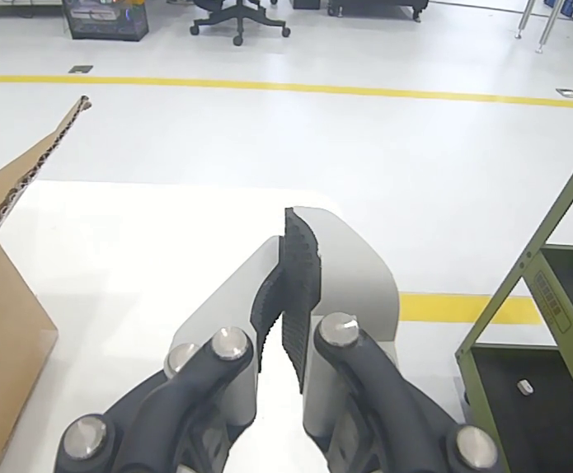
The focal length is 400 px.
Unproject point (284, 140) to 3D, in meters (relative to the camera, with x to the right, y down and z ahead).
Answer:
(-0.027, -0.416, 1.760)

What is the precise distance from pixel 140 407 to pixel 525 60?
3.268m

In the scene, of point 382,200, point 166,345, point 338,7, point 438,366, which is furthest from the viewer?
point 338,7

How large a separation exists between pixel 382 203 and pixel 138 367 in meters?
1.257

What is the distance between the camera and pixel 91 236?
0.436m

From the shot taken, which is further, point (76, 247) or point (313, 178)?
point (313, 178)

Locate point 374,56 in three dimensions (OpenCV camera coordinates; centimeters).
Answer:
(54.3, -114.7, 253.3)

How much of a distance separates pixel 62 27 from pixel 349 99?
2.140 metres

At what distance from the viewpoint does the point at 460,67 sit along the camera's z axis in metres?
2.477

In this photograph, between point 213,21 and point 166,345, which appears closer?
point 166,345

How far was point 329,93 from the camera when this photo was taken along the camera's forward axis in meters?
2.124

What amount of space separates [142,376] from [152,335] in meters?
0.039

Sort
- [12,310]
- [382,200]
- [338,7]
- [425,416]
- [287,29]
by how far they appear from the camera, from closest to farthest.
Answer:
1. [425,416]
2. [12,310]
3. [382,200]
4. [287,29]
5. [338,7]

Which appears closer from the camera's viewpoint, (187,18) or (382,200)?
(382,200)

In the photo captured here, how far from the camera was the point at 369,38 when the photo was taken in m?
2.792

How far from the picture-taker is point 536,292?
63.9 cm

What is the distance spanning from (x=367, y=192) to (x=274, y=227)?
3.661ft

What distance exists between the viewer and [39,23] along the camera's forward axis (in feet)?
9.131

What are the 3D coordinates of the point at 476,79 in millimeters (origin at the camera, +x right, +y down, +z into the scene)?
(1127, -941, 2359)

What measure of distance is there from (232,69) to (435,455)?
2468 millimetres

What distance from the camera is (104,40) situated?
2565 millimetres

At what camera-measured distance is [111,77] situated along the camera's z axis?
2.165 metres

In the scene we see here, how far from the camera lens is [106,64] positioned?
228.9cm
